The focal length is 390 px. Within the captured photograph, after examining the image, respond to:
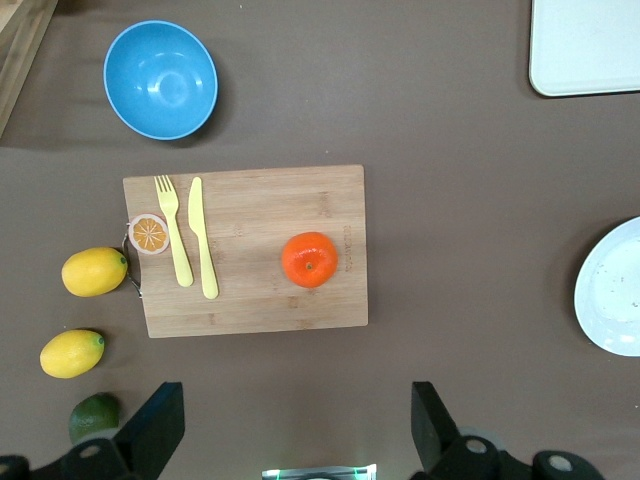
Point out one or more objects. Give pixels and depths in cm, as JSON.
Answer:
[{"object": "lemons", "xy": [73, 354], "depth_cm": 53.2}]

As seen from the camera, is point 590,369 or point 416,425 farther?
point 590,369

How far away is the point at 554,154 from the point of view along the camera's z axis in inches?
21.63

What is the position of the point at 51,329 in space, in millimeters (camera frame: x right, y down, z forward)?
(-409, 128, 578)

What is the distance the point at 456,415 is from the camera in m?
0.637

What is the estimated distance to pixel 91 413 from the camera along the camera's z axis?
56.1 cm

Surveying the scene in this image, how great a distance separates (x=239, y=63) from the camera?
508 millimetres

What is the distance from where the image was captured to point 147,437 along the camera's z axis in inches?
4.72

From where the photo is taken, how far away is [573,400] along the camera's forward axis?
2.097 feet

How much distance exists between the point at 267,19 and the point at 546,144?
0.420 meters

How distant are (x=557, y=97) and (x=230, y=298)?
0.542 meters

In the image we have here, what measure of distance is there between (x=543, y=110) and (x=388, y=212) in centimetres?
25.6

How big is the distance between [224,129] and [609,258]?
59.8cm

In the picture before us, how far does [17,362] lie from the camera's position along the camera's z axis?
1.931 ft

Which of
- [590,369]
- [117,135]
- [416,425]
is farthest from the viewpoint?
[590,369]

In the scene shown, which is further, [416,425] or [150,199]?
[150,199]

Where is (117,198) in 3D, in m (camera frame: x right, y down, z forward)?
(-0.288, -0.064, 0.540)

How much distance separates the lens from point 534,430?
64.9 cm
